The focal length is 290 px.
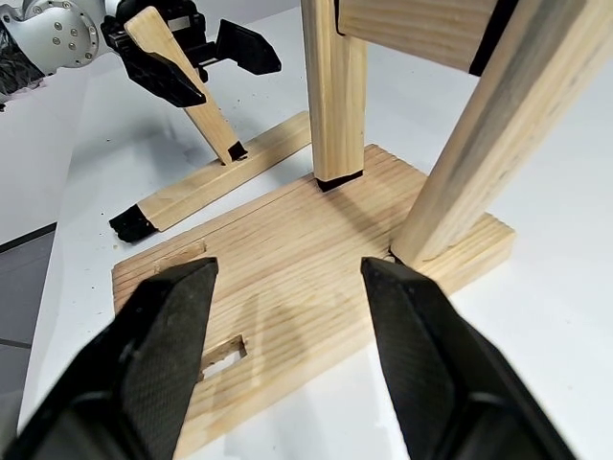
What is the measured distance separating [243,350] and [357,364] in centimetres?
6.4

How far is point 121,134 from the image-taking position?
43.3 cm

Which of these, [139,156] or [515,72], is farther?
[139,156]

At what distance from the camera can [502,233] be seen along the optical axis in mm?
170

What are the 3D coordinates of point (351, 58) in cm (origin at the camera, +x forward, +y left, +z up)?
(16.9, -3.0, 10.9)

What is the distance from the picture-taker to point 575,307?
160mm

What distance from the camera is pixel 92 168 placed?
1.251 ft

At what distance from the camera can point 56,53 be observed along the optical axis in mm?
251

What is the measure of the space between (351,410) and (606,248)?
0.186 metres

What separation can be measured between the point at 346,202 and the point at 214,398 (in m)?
0.148

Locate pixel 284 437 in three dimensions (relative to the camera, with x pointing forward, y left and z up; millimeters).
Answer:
(147, 8, -96)

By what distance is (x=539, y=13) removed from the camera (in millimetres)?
73

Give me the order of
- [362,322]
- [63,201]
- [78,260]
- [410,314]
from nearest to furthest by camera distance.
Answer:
[410,314] < [362,322] < [78,260] < [63,201]

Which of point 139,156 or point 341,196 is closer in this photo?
point 341,196

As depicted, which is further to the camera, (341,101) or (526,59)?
(341,101)

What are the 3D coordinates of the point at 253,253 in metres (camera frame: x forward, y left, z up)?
(0.199, 0.032, -0.004)

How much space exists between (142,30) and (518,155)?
0.246 metres

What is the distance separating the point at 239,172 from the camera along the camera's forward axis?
289 millimetres

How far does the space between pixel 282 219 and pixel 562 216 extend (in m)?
0.195

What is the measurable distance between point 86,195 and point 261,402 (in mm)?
331

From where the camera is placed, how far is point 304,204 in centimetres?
21.9

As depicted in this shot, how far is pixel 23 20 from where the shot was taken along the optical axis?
0.231 metres

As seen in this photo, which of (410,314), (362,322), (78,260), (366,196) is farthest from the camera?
(78,260)
